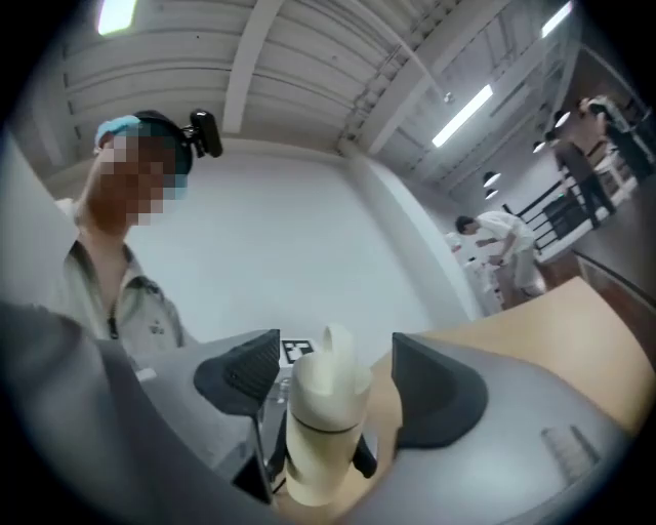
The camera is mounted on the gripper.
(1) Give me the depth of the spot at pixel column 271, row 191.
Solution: 101.5 centimetres
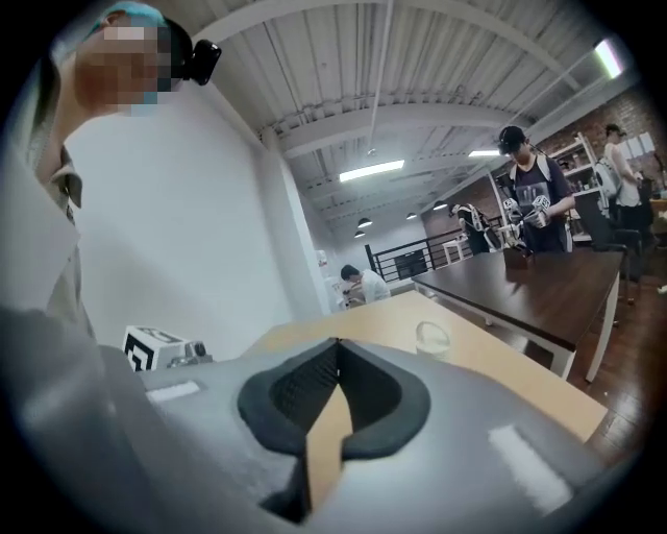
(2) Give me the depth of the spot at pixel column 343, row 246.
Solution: 477.9 centimetres
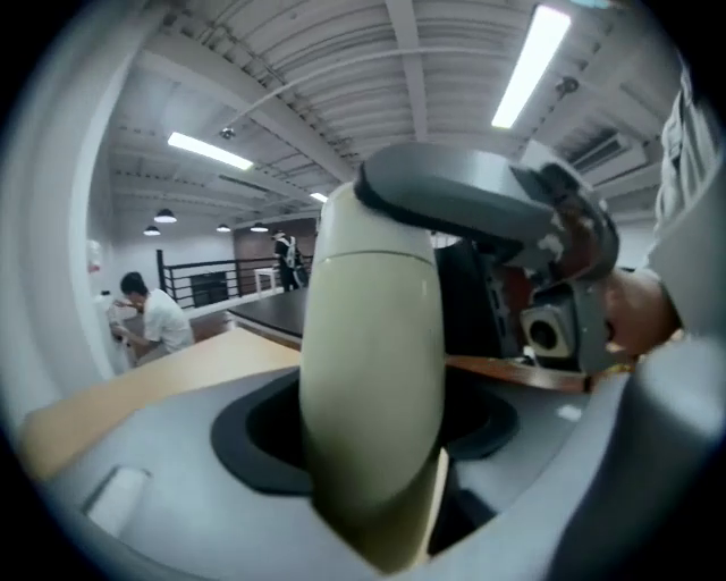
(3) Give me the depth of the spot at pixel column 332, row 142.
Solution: 218.4 centimetres
